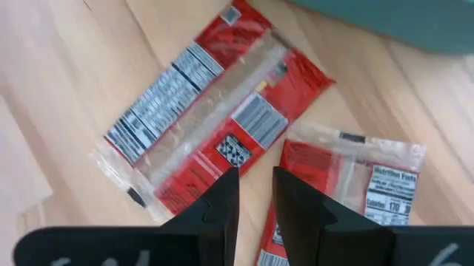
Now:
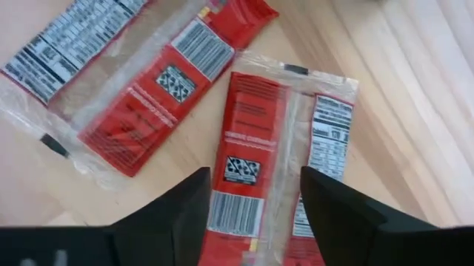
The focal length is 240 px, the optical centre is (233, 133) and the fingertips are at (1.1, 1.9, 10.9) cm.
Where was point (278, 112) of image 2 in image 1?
[329, 181]
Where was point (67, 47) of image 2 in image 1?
[149, 119]
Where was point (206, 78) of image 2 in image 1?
[260, 147]
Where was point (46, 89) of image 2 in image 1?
[132, 153]
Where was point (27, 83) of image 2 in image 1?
[121, 147]
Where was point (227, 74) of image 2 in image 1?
[280, 140]
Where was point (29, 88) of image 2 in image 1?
[122, 151]
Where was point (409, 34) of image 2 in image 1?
out of view
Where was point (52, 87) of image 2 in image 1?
[137, 152]
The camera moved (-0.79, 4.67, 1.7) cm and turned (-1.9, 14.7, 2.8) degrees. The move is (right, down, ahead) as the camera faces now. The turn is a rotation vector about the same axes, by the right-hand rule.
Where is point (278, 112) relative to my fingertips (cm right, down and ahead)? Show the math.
Same point in image 1: (329, 181)
Lens distortion: small
With the camera's turn undone = (329, 181) rotated by (1.9, -14.7, -2.8) degrees = (264, 167)
Parallax in y = 167 - 112 = 55 px
Pixels from centre = 167 - 133 = 34 px
Depth = (focal length * move down - pixels from centre * move ahead) / parallax = (240 * 4.67 - 34 * 1.7) / 55 = (1120.8 - 57.8) / 55 = 1063 / 55 = 19.3 cm
Right of the camera = (x - centre x) * depth / focal length = (278 - 233) * 19.3 / 240 = 3.6 cm
Down from the camera = (y - centre y) * depth / focal length = (112 - 133) * 19.3 / 240 = -1.7 cm
Offset = (right, down, depth) - fingertips = (3.6, -1.7, 19.3) - (1.1, 1.9, 10.9) = (2.5, -3.6, 8.4) cm
Between the fingers? no
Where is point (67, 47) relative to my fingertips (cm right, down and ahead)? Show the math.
Same point in image 1: (149, 119)
Lens distortion: small
With the camera's turn undone = (149, 119) rotated by (1.9, -14.7, -2.8) degrees = (70, 115)
Parallax in y = 115 - 47 = 68 px
Pixels from centre = 115 - 133 = -18 px
Depth = (focal length * move down - pixels from centre * move ahead) / parallax = (240 * 4.67 - (-18) * 1.7) / 68 = (1120.8 - (-30.6)) / 68 = 1151.4 / 68 = 16.9 cm
Right of the camera = (x - centre x) * depth / focal length = (67 - 233) * 16.9 / 240 = -11.7 cm
Down from the camera = (y - centre y) * depth / focal length = (47 - 133) * 16.9 / 240 = -6.1 cm
Offset = (right, down, depth) - fingertips = (-11.7, -6.1, 16.9) - (1.1, 1.9, 10.9) = (-12.8, -8.0, 6.0) cm
Between the fingers? no
